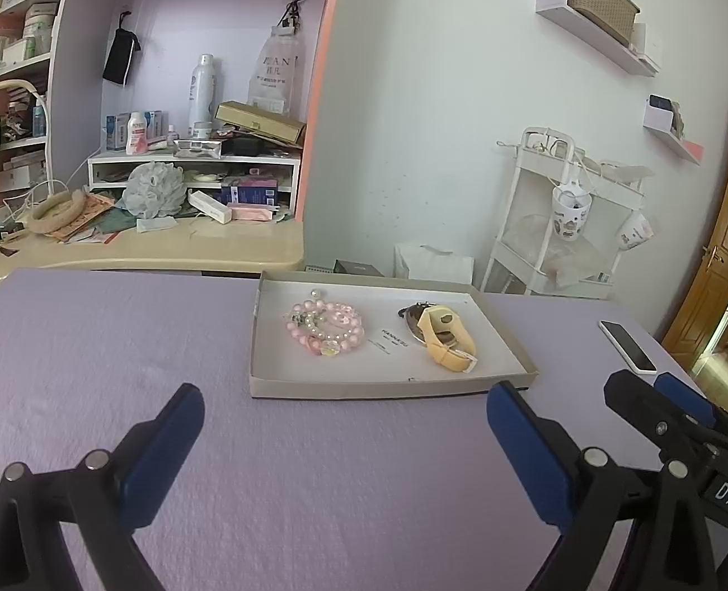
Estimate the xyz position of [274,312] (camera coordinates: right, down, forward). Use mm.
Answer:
(-101, 19, 381)

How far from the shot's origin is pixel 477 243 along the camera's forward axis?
3.474ft

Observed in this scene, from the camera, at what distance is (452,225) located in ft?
3.326

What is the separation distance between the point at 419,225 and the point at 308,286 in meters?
0.641

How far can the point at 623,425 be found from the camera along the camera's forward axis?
1.029 ft

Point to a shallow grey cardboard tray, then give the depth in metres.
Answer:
[382, 388], 0.295 metres

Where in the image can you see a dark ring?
(446, 338)

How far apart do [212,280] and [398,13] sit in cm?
80.1

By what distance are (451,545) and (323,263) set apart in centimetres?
88.7

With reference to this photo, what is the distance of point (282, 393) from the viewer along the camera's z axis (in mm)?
275

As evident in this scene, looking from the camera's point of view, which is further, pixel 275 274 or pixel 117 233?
pixel 117 233

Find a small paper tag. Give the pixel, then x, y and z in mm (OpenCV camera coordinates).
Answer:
[393, 342], at (33, 53, 384)

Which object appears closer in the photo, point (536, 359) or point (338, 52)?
point (536, 359)

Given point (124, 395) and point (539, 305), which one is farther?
point (539, 305)

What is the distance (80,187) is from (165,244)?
39.0cm

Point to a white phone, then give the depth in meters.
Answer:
(628, 353), 0.447 meters

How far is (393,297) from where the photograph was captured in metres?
0.461

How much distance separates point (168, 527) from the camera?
0.160 m

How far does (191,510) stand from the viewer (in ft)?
0.578

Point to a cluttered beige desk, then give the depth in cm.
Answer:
[125,257], 44.4 cm

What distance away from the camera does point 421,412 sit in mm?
300

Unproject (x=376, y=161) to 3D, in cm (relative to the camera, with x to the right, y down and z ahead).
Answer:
(3.7, -36.2, 88.1)
